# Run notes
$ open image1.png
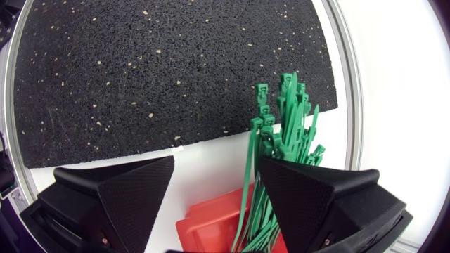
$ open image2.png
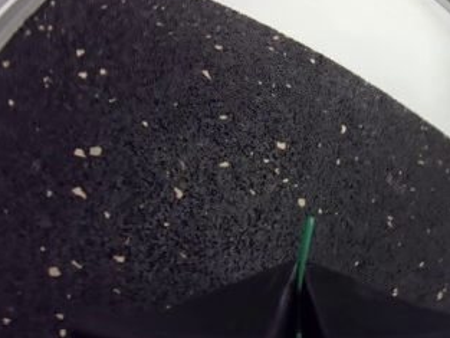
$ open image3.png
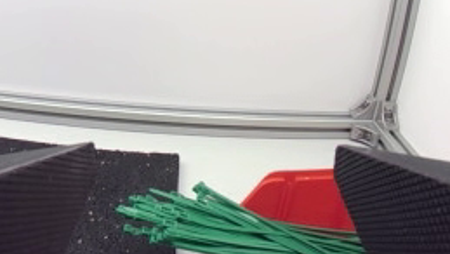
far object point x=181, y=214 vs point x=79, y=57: point x=79, y=57
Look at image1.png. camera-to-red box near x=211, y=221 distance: 12.9 centimeters
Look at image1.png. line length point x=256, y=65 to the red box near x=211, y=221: 19.0 centimeters
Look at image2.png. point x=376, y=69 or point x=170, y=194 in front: point x=170, y=194
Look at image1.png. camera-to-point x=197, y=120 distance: 17.7 centimeters
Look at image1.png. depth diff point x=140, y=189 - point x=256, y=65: -13.2 centimeters
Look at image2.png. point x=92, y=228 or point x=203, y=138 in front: point x=92, y=228
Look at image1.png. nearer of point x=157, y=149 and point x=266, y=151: point x=266, y=151
